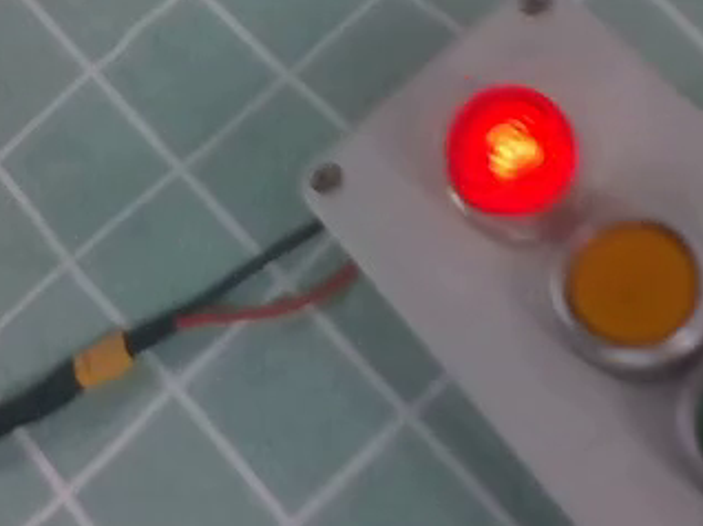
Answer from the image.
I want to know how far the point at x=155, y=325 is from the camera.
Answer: 312 millimeters.
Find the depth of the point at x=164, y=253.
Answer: 319 millimeters.
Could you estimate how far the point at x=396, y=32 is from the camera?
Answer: 323 millimeters.
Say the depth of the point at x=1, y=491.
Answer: 311 millimeters.
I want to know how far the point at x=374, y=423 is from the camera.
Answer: 292 millimeters.
